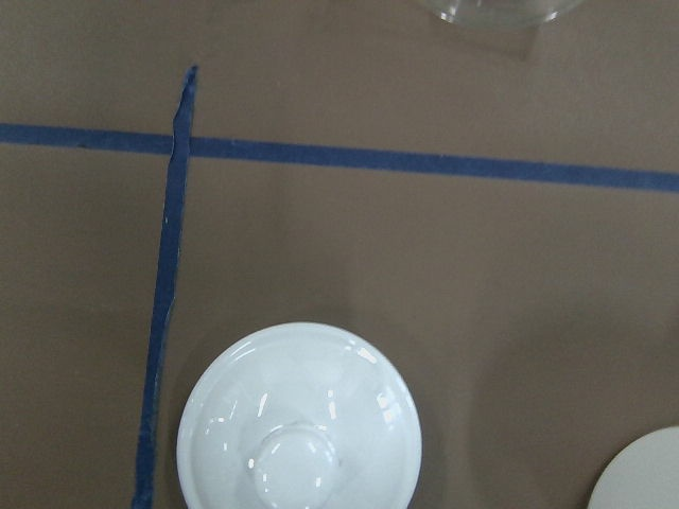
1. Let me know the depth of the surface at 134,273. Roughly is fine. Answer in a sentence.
From the lens, the surface at 134,273 is about 23 cm away.
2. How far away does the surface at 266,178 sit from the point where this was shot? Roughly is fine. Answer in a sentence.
The camera sees the surface at 266,178 at a depth of 24 cm.
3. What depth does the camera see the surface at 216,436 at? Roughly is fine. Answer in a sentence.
The surface at 216,436 lies at roughly 20 cm from the camera.
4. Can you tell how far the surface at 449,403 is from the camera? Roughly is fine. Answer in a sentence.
Looking through the camera, the surface at 449,403 is about 23 cm away.
